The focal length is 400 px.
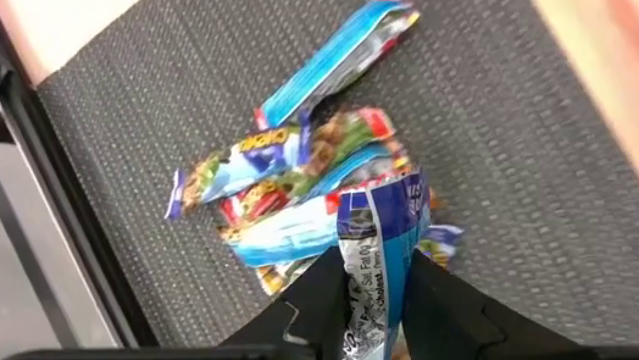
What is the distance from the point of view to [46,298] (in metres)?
1.443

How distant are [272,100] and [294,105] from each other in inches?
0.76

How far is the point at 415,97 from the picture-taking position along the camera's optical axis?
0.261 meters

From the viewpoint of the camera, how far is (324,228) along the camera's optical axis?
9.15 inches

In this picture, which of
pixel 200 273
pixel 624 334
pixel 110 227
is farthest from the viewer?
pixel 110 227

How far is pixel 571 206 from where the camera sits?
234 millimetres

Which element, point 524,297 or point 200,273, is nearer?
point 524,297

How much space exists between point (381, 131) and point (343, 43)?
0.192 feet

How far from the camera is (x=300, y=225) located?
238 mm

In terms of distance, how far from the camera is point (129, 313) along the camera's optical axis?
0.316 m

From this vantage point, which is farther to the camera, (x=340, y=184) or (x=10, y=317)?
(x=10, y=317)

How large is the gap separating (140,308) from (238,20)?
23.8 centimetres

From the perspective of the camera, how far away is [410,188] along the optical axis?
0.309 feet

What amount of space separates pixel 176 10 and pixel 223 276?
0.206 m

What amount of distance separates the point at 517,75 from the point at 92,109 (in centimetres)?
32.4

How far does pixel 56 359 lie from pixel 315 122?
9.14 inches

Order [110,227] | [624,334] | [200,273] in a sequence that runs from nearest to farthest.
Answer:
1. [624,334]
2. [200,273]
3. [110,227]

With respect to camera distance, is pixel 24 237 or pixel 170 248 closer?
pixel 170 248

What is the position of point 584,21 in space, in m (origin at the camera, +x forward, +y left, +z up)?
(0.233, -0.160, 0.096)

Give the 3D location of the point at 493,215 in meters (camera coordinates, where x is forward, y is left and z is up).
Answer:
(0.247, -0.111, -0.023)

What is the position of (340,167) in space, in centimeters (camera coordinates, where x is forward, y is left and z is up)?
(25.0, -1.4, 0.8)

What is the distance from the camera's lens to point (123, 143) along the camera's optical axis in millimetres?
325

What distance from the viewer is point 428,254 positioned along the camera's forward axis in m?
0.239
